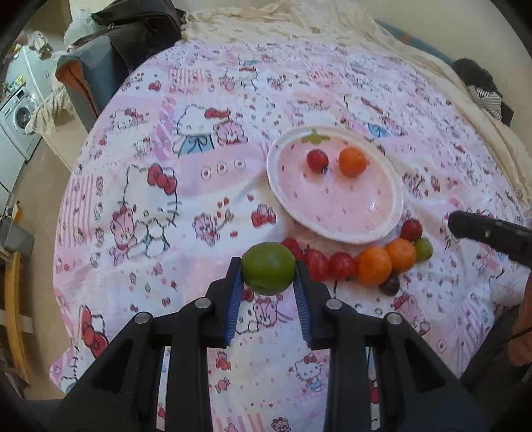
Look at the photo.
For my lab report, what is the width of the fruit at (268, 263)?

3 cm

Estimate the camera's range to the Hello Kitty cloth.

23 cm

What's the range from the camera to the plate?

25 cm

